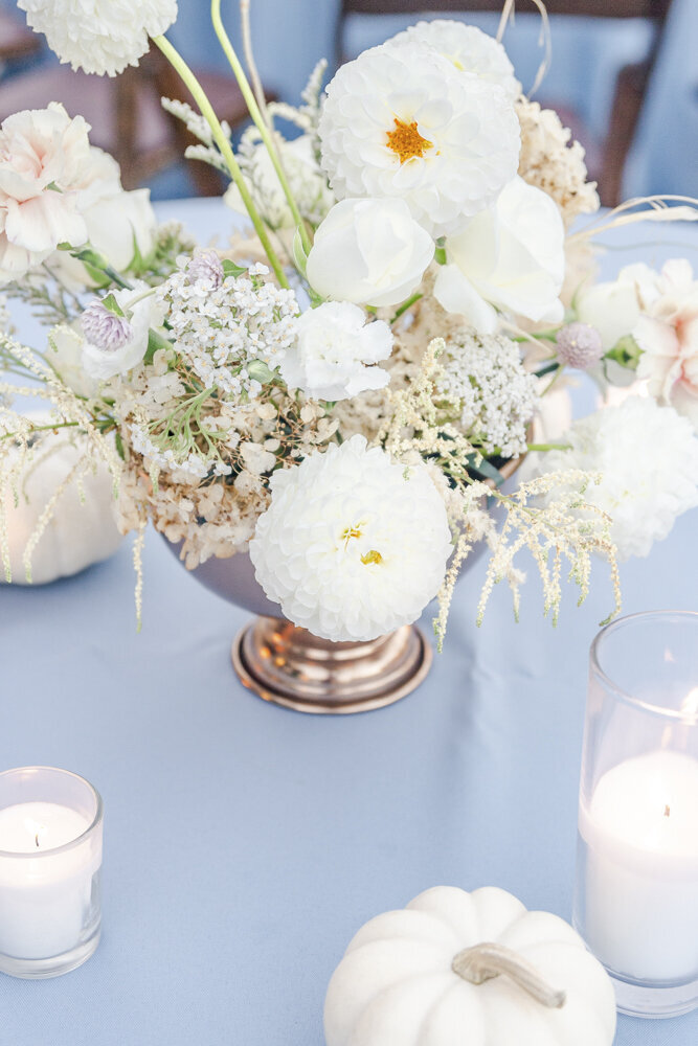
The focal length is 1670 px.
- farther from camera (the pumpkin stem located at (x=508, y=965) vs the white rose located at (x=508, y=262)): The white rose
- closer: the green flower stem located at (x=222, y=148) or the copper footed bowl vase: The green flower stem
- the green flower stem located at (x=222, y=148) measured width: 0.5 centimetres
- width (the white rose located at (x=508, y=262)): 7.1 centimetres
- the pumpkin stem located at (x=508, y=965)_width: 1.7 centimetres
